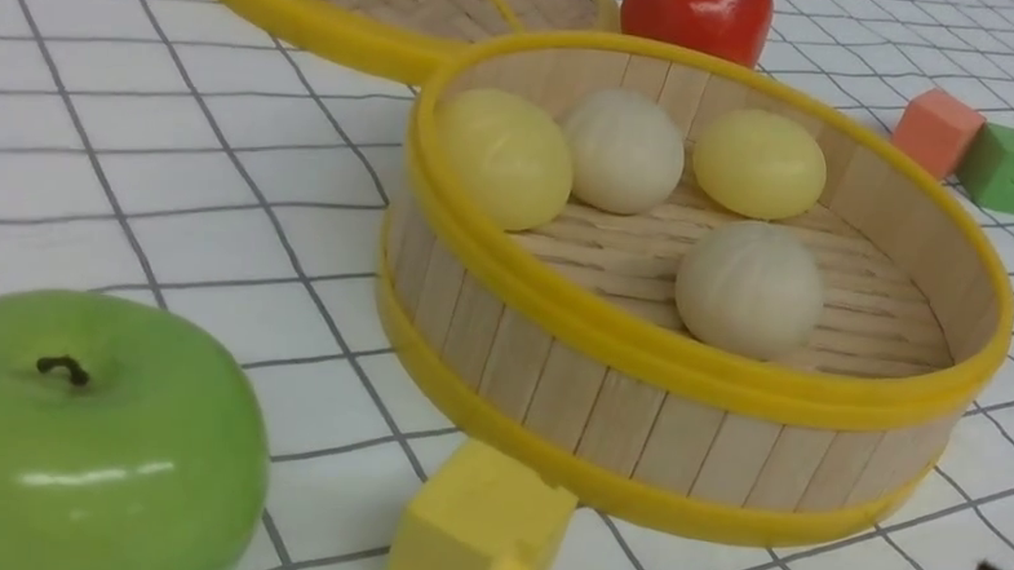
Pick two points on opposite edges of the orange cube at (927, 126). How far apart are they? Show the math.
True size ≈ 3.8 cm
Edges: (905, 112), (966, 150)
Size in the image = √((966 - 905)² + (150 - 112)²) = 72 px
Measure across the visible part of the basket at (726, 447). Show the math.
True size ≈ 18.9 cm
Edges: (408, 155), (952, 427)
Size in the image = √((952 - 408)² + (427 - 155)²) = 608 px
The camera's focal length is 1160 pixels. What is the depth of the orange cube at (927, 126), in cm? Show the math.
Depth = focal length × true size / size in the image = 1160 × 3.8 / 72 = 61.2 cm
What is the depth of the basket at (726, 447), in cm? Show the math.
Depth = focal length × true size / size in the image = 1160 × 18.9 / 608 = 36.1 cm
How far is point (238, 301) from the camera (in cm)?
37.2
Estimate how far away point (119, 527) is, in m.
0.230
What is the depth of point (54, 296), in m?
0.253
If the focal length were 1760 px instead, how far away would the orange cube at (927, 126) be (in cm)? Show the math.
Depth = focal length × true size / size in the image = 1760 × 3.8 / 72 = 92.9 cm
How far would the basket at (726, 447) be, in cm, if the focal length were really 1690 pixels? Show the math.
Depth = focal length × true size / size in the image = 1690 × 18.9 / 608 = 52.5 cm
